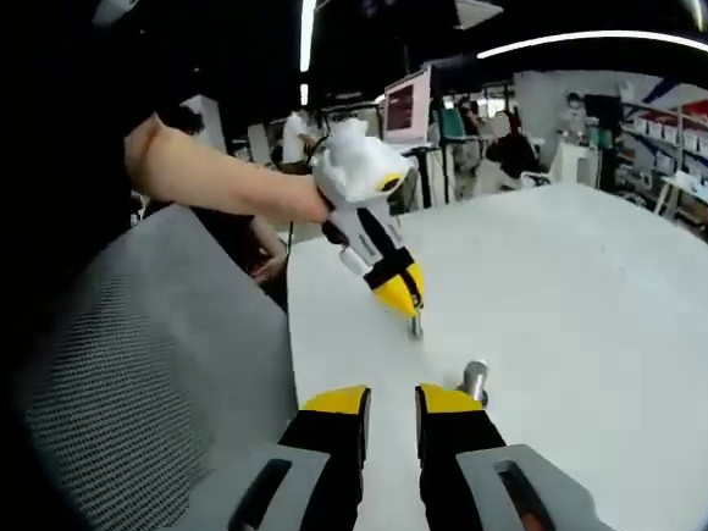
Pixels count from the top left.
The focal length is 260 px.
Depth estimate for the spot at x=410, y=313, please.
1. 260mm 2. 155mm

1

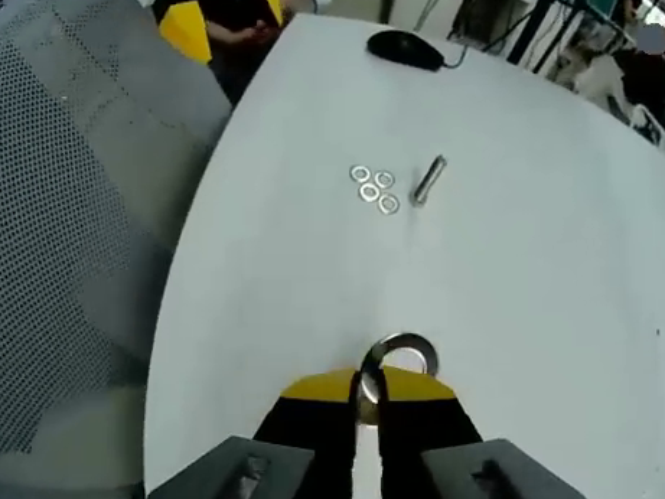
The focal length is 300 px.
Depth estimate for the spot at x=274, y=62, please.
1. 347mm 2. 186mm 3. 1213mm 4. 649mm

1

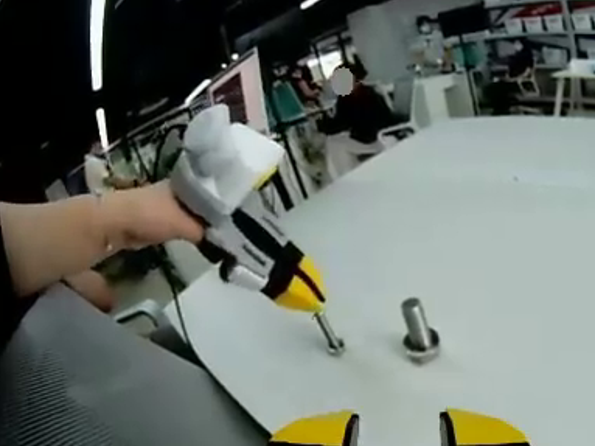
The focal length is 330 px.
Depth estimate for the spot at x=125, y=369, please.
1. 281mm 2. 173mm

1

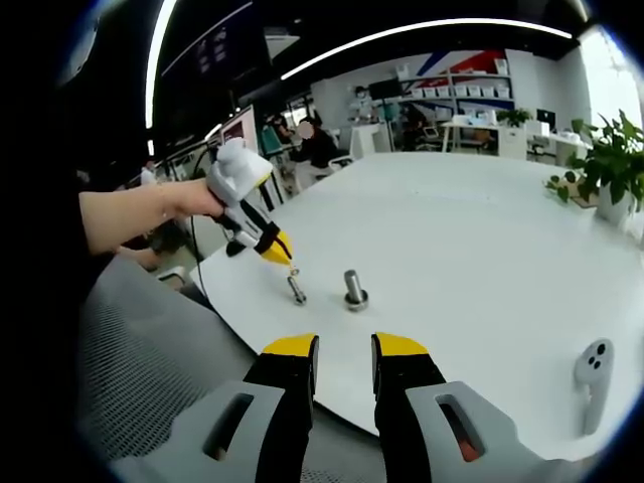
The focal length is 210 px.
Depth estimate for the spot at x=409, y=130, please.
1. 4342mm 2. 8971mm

1

